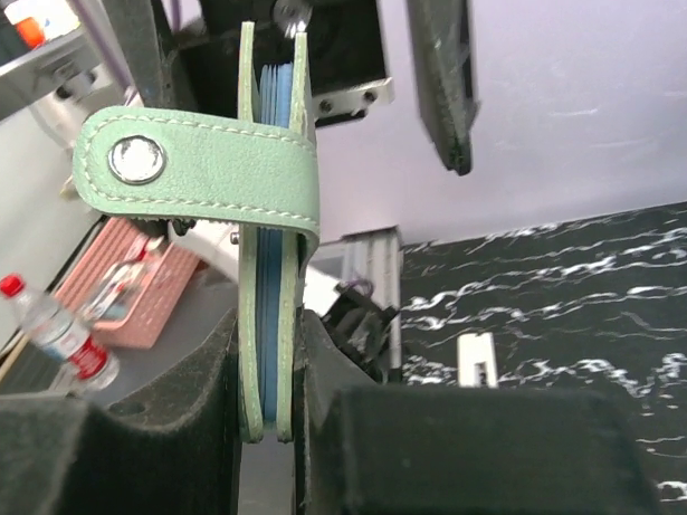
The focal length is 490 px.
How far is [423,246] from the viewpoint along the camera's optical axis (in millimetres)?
771

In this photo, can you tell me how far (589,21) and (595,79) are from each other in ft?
0.25

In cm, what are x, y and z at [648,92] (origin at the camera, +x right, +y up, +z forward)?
(38.3, 20.9, 64.8)

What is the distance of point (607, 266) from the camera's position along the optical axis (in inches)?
25.31

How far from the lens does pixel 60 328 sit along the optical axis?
652 millimetres

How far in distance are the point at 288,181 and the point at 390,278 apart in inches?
25.11

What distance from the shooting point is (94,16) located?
1.977 ft

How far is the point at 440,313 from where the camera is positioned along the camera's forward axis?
658 mm

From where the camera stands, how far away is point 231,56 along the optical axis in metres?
0.20

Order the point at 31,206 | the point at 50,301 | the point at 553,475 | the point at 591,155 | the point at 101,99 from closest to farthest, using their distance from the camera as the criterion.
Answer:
the point at 553,475 → the point at 50,301 → the point at 591,155 → the point at 101,99 → the point at 31,206

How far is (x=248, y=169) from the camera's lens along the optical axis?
0.332 feet

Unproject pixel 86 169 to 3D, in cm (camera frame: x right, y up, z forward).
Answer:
(-4.7, 1.6, 8.5)

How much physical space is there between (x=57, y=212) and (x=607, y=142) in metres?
2.67

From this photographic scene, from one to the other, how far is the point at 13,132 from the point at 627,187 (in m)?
2.68

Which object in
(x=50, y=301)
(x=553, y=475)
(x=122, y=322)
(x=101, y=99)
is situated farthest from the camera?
(x=101, y=99)

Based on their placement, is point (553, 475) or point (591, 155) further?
point (591, 155)

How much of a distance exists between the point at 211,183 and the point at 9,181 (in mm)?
2741

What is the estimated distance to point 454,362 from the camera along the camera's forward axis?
23.36 inches

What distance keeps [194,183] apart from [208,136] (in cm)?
1.0

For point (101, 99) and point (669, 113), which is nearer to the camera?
point (669, 113)

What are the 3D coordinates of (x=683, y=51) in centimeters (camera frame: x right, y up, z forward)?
(40.2, 24.5, 61.5)

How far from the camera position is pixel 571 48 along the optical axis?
617 millimetres

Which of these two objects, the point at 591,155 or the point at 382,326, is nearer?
the point at 382,326
